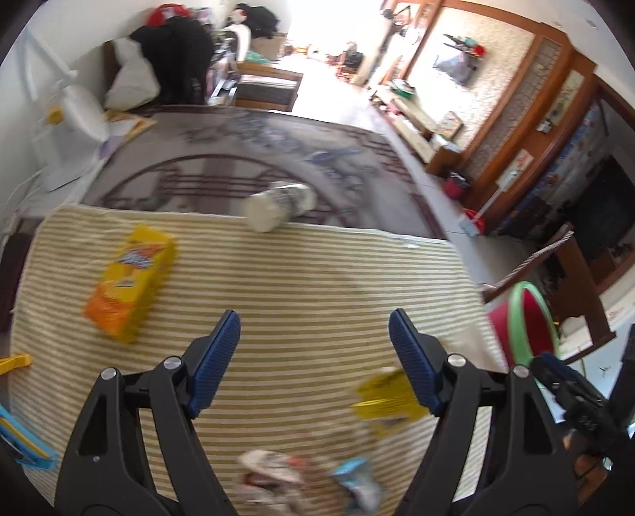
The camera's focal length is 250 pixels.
What's the grasp width for the white bottle?
=> About 0.055 m
Give me the range from the camera to the white bottle.
=> About 0.307 m
Find the depth of the yellow carton.
=> About 0.193 m
Please report the distance between the lens and the orange box.
=> About 0.191 m
